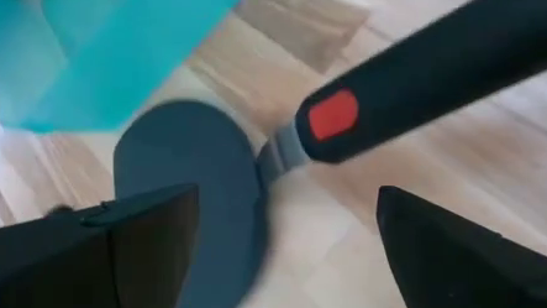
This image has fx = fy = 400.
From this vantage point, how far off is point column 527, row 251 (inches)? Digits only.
2.8

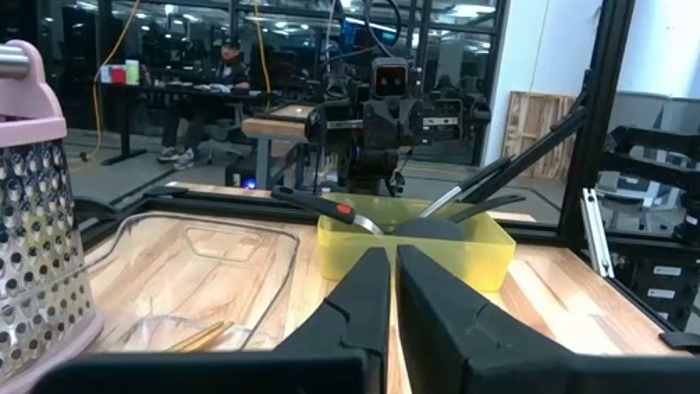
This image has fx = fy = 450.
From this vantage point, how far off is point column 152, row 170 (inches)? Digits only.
147.2

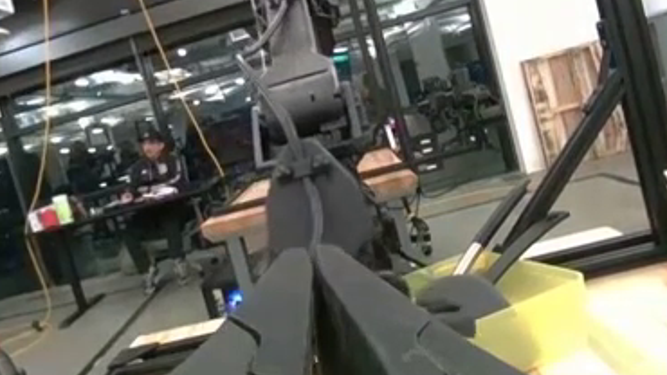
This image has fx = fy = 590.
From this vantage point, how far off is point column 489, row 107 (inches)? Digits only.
180.2

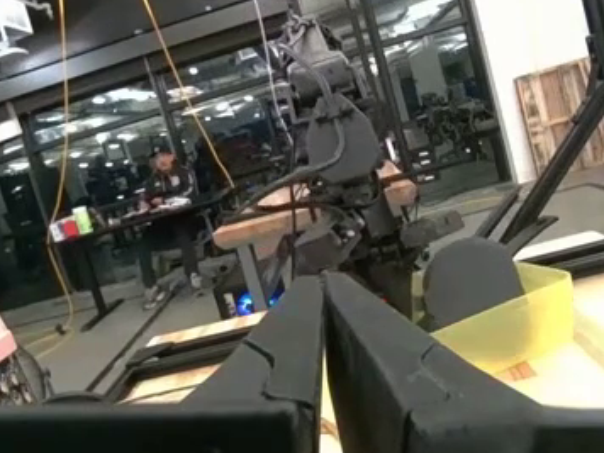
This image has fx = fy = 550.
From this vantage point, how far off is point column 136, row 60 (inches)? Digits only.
172.3

